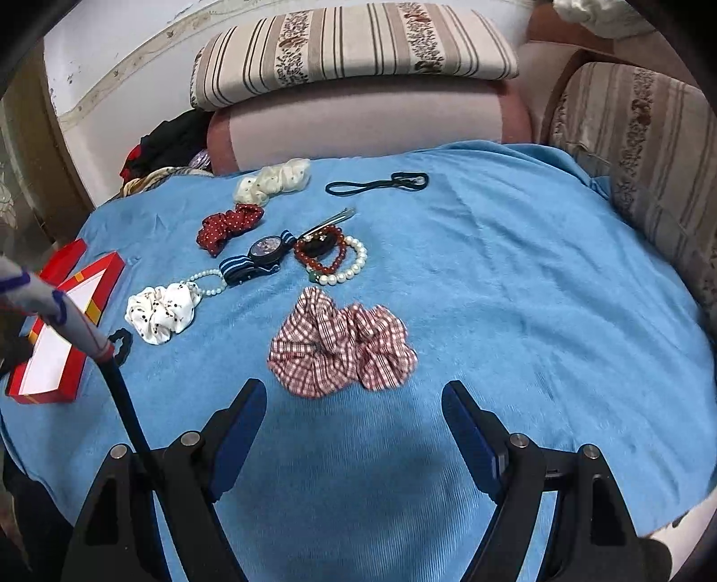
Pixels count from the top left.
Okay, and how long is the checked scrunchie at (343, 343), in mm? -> 95 mm
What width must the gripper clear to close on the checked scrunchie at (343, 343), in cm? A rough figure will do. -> 6 cm
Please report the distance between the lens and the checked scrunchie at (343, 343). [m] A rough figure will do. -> 0.17 m
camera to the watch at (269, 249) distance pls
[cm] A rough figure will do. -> 28 cm
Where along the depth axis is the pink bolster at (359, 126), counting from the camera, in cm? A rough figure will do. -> 49 cm
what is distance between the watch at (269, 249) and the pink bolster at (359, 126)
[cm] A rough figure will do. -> 40 cm
